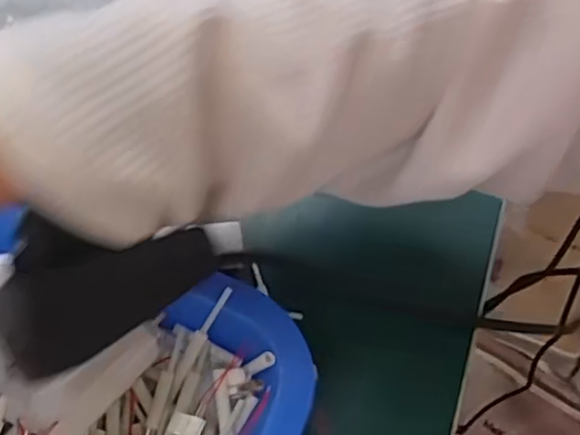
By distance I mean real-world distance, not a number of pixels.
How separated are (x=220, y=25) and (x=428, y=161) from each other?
0.313 feet

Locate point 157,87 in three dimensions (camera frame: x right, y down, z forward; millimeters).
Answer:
(-33, -32, 156)

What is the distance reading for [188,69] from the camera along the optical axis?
0.160 meters

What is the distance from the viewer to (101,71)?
0.150m

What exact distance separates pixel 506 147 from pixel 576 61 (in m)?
0.030

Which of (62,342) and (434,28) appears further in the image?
(434,28)

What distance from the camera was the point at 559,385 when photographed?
0.863 metres

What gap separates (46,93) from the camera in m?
0.145

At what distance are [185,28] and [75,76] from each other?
29 millimetres

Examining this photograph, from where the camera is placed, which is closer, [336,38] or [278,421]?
[336,38]

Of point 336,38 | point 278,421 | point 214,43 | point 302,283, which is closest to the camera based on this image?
point 214,43

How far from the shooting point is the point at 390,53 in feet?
0.633

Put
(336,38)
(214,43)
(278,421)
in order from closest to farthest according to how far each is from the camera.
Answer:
(214,43)
(336,38)
(278,421)

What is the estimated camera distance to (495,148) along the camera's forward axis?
21.5cm

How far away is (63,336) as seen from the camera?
0.170 meters

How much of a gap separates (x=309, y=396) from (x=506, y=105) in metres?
0.116

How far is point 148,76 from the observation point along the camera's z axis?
15.5 centimetres

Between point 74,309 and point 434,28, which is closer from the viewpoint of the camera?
point 74,309

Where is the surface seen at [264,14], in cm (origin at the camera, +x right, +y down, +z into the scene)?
(-0.8, -5.6, 18.4)

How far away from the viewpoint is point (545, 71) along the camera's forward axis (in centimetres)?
19.7

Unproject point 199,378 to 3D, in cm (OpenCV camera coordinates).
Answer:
(-3.4, 6.0, 23.5)
